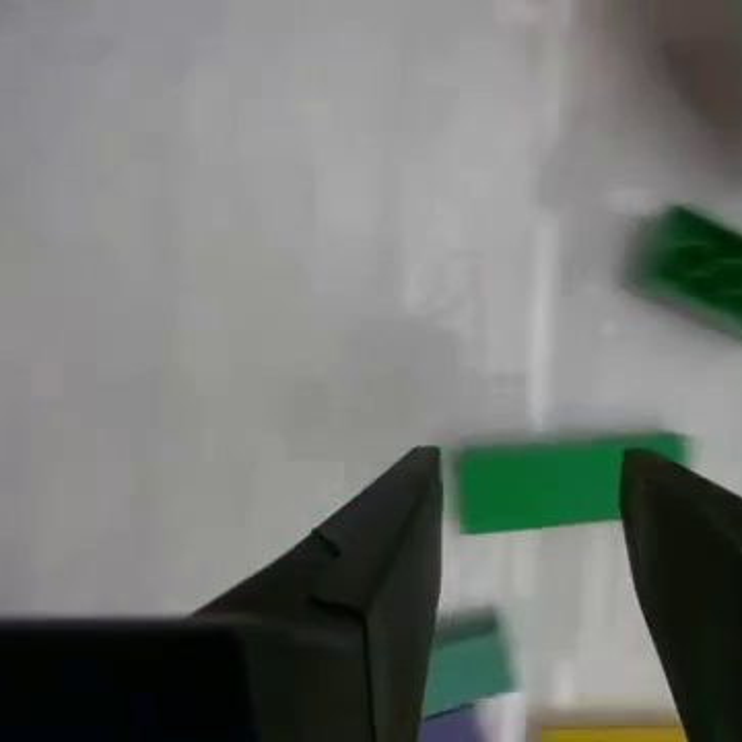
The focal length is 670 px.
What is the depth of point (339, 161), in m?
0.256
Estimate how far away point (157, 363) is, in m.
0.250
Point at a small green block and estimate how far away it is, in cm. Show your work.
Location: (470, 677)
Edge pixels: (449, 624), (471, 703)
Size in the image = √((471 − 449)² + (703 − 624)²) = 82 px
Real size ≈ 2.9 cm
Depth = focal length × real size ÷ size in the image = 670 × 2.9 ÷ 82 = 23.7 cm
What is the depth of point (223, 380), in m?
0.253
